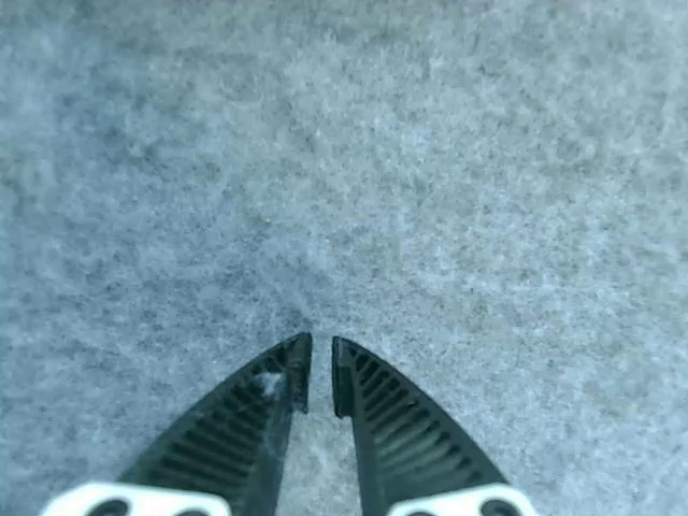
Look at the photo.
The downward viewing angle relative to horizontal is 82 degrees.
